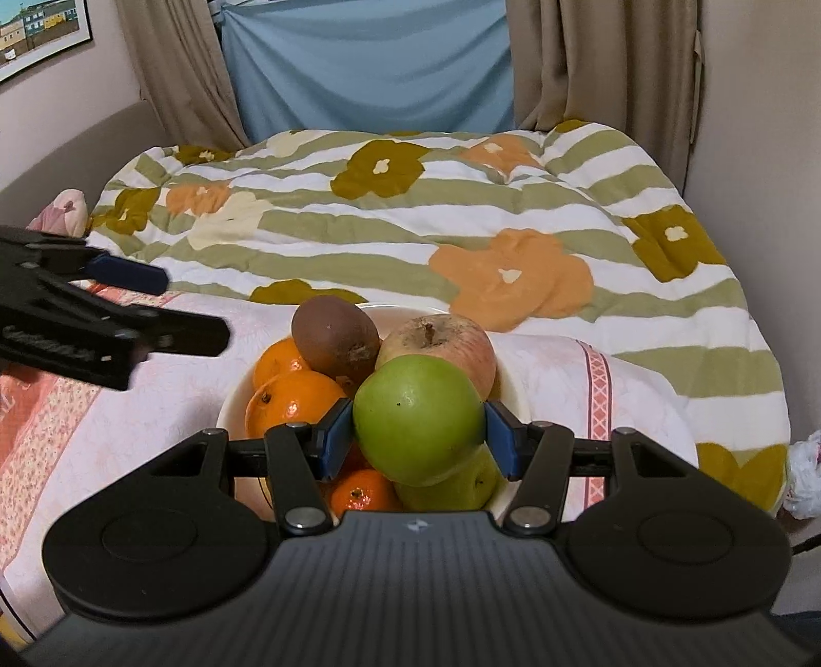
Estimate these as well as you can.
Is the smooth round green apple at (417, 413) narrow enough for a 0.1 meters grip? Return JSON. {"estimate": true}
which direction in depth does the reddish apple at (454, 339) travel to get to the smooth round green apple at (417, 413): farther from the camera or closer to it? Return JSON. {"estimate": "closer"}
